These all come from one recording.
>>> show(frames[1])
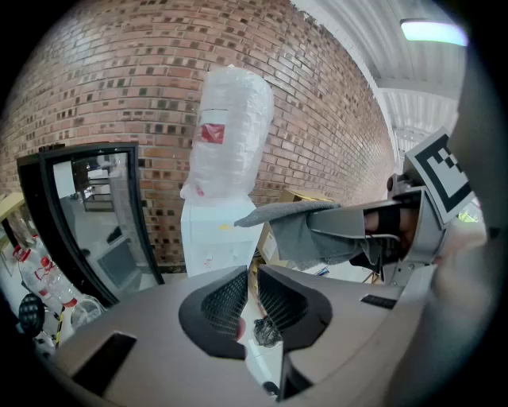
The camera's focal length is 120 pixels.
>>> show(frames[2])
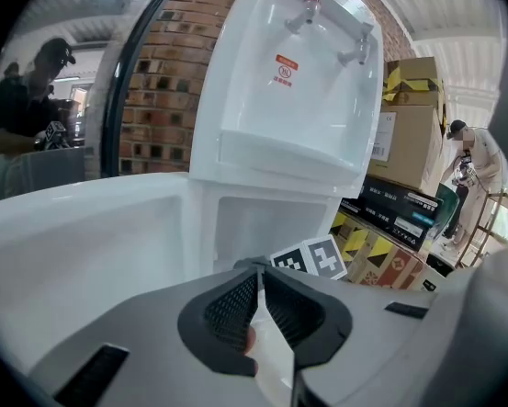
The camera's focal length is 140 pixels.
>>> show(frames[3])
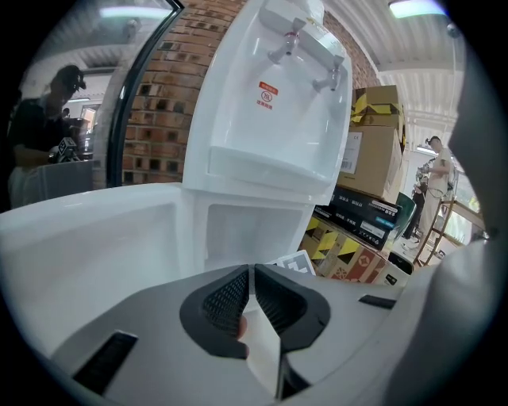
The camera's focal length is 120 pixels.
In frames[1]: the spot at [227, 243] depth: 14 inches.
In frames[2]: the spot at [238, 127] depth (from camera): 6 inches.
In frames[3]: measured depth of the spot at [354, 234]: 14 inches.
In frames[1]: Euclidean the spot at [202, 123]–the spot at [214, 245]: 15 inches.
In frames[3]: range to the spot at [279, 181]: 7 inches.
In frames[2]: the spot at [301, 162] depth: 6 inches.
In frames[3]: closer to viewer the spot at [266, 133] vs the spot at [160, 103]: The spot at [266, 133].
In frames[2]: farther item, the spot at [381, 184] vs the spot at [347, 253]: The spot at [347, 253].
